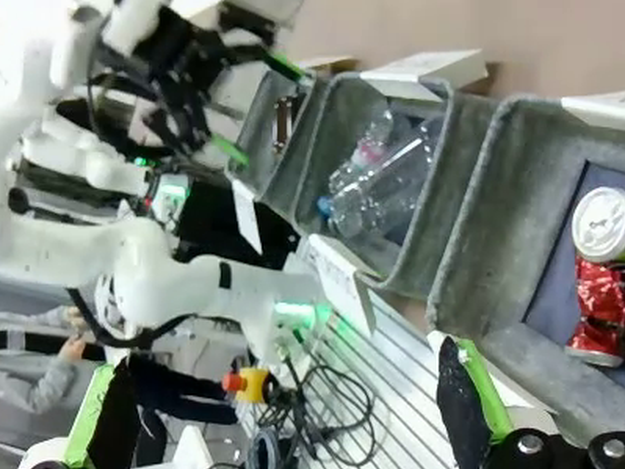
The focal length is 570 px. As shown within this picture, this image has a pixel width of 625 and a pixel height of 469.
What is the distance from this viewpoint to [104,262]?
914mm

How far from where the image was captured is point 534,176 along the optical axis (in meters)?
0.500

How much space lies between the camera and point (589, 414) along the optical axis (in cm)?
40.0

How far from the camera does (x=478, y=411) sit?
117mm

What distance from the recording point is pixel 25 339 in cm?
231.7

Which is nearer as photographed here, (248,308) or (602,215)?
(602,215)

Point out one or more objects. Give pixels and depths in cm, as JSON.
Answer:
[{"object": "CAN basket", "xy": [497, 223], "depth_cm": 50.7}]

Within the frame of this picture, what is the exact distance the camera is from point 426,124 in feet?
2.290

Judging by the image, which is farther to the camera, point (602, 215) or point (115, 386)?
point (602, 215)

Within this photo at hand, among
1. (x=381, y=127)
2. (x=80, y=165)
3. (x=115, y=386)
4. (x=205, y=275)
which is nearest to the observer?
(x=115, y=386)

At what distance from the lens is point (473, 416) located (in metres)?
0.119

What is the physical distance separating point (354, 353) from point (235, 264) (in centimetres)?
29.7

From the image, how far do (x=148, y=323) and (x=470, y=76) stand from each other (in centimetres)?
70.2

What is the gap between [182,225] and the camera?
204.8 cm

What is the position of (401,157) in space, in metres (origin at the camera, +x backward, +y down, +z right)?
(-0.736, -0.099, 0.117)

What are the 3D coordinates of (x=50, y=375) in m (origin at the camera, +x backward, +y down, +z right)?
(-2.328, 0.639, -1.164)

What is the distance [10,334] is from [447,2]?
2.321 m

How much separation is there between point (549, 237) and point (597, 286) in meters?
0.098
